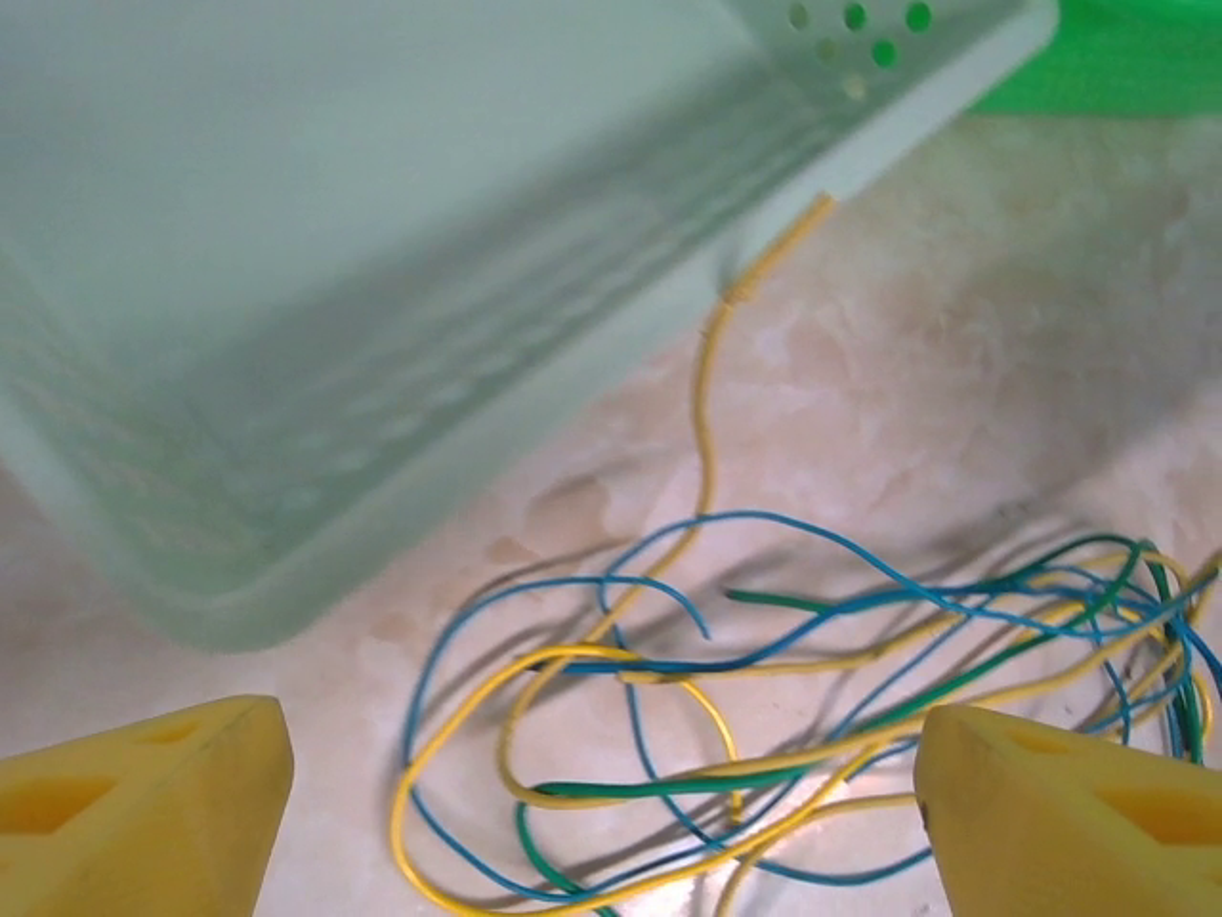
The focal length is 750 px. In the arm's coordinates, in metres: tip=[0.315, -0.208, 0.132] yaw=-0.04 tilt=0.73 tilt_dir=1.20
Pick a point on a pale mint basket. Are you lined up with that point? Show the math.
Pale mint basket: pixel (333, 247)
Spot straight below the gripper: (482, 682)
Gap right in the image: about -0.048 m
Gap up in the image: about 0.119 m
Image right, in the arm's axes = (cos(yaw), sin(yaw)) = (cos(-0.04), sin(-0.04)) = (0.999, -0.040)
Image up, in the arm's axes = (-sin(yaw), cos(yaw)) = (0.040, 0.999)
Move = gap right * image right + gap up * image up = -0.048 * (0.999, -0.040) + 0.119 * (0.040, 0.999) = (-0.043, 0.121) m
Goal = tip + move = (0.315, -0.208) + (-0.043, 0.121) = (0.272, -0.087) m
Distance to move = sqrt((-0.043)^2 + 0.121^2) = 0.128 m
Lined up (within 0.02 m)? 0.128 >= 0.02, so no
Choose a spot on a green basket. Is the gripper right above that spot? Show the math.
Green basket: pixel (1121, 56)
Spot straight below the gripper: (482, 682)
Gap right in the image: about 0.181 m
Gap up in the image: about 0.189 m
Image right, in the arm's axes = (cos(yaw), sin(yaw)) = (cos(-0.04), sin(-0.04)) = (0.999, -0.040)
Image up, in the arm's axes = (-sin(yaw), cos(yaw)) = (0.040, 0.999)
Move = gap right * image right + gap up * image up = 0.181 * (0.999, -0.040) + 0.189 * (0.040, 0.999) = (0.188, 0.182) m
Goal = tip + move = (0.315, -0.208) + (0.188, 0.182) = (0.503, -0.026) m
Distance to move = sqrt(0.188^2 + 0.182^2) = 0.262 m
Lined up (within 0.02 m)? 0.262 >= 0.02, so no
